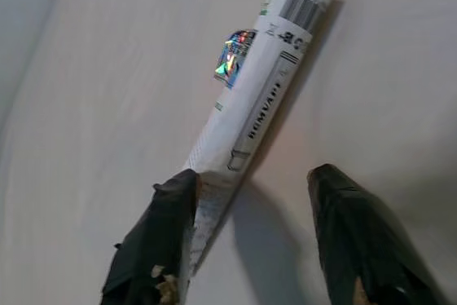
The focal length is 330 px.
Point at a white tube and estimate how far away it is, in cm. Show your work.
Pixel: (227, 143)
Edges: (224, 90), (274, 114)
Size in the image = √((274 - 224)² + (114 - 90)²) = 55 px
Real size ≈ 1.9 cm
Depth = focal length · real size / size in the image = 330 · 1.9 / 55 = 11.4 cm
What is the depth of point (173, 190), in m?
0.088
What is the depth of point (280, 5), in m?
0.101
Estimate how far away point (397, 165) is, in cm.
8.5
